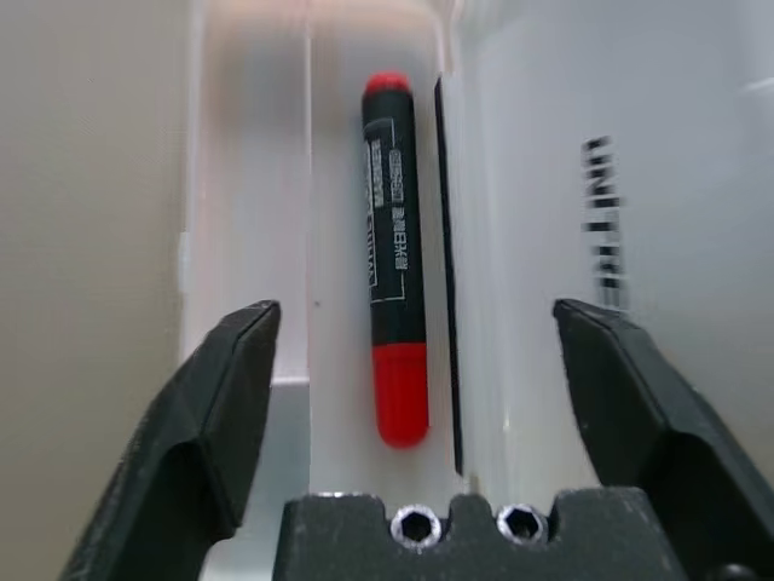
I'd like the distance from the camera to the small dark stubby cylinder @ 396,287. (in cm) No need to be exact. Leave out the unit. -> 15
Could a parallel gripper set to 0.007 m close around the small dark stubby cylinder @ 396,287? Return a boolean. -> false
